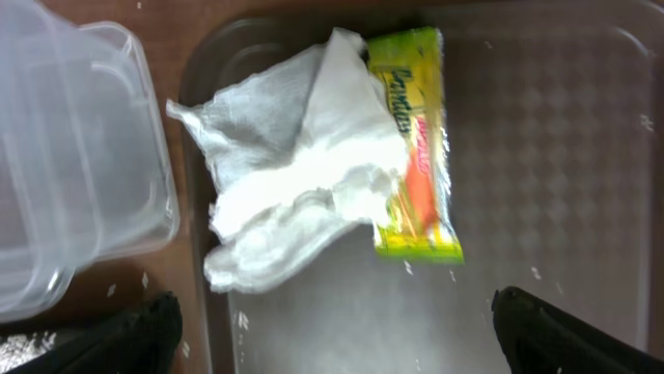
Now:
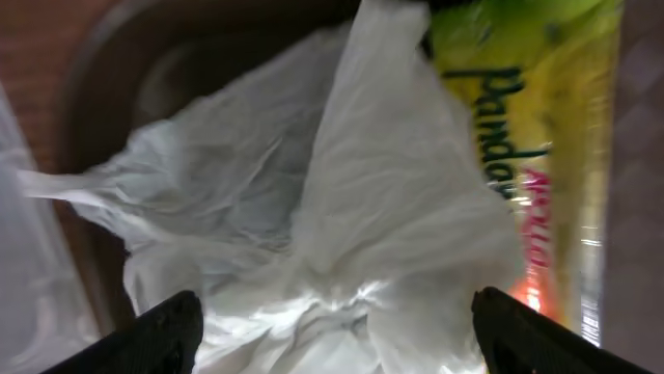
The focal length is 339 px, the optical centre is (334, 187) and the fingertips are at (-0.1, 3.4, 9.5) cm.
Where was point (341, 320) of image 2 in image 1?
[317, 194]
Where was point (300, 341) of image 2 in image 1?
[297, 209]
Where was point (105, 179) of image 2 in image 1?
[201, 114]
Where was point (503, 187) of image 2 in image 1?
[404, 125]
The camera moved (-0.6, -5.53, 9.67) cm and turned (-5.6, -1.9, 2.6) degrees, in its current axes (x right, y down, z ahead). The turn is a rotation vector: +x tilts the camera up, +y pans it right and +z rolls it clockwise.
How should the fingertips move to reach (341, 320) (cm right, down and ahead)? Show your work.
In image 1: (317, 194)
Lens distortion: small
Without the rotation = (317, 194) rotated by (5.6, 1.9, -2.6) degrees = (328, 161)
Parallax in y = 161 - 320 = -159 px
Pixels from centre = 161 - 187 = -26 px
Depth = (focal length * move down - pixels from centre * move ahead) / parallax = (339 * (-5.53) - (-26) * 9.67) / (-159) = (-1874.67 - (-251.42)) / (-159) = -1623.25 / (-159) = 10.2 cm
Right of the camera = (x - centre x) * depth / focal length = (341 - 334) * 10.2 / 339 = 0.2 cm
Down from the camera = (y - centre y) * depth / focal length = (320 - 187) * 10.2 / 339 = 4.0 cm
Offset = (right, down, depth) - fingertips = (0.2, 4.0, 10.2) - (-0.1, 3.4, 9.5) = (0.3, 0.6, 0.7) cm
Between the fingers? yes
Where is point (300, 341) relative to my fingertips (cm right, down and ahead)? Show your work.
In image 1: (297, 209)
Lens distortion: small
Without the rotation = (297, 209) rotated by (5.6, 1.9, -2.6) degrees = (309, 177)
Parallax in y = 177 - 341 = -164 px
Pixels from centre = 177 - 187 = -10 px
Depth = (focal length * move down - pixels from centre * move ahead) / parallax = (339 * (-5.53) - (-10) * 9.67) / (-164) = (-1874.67 - (-96.7)) / (-164) = -1777.97 / (-164) = 10.8 cm
Right of the camera = (x - centre x) * depth / focal length = (300 - 334) * 10.8 / 339 = -1.1 cm
Down from the camera = (y - centre y) * depth / focal length = (341 - 187) * 10.8 / 339 = 4.9 cm
Offset = (right, down, depth) - fingertips = (-1.1, 4.9, 10.8) - (-0.1, 3.4, 9.5) = (-1.0, 1.5, 1.3) cm
Between the fingers? no
